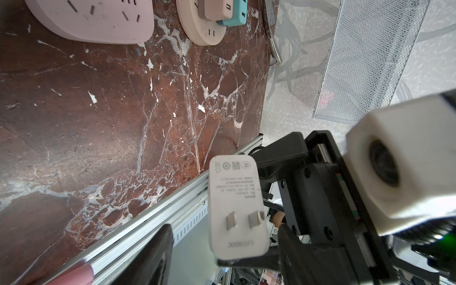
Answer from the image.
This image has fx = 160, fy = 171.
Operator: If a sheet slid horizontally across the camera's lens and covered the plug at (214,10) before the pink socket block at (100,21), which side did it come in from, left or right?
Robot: right
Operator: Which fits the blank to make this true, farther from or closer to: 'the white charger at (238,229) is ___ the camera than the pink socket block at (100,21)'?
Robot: closer to
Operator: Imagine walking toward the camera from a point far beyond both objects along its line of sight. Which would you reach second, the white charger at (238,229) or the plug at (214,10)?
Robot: the white charger
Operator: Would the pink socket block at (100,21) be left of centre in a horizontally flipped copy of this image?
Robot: no
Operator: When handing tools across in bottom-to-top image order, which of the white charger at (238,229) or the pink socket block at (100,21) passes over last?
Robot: the pink socket block
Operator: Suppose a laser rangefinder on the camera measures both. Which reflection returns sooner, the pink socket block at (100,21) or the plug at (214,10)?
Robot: the pink socket block
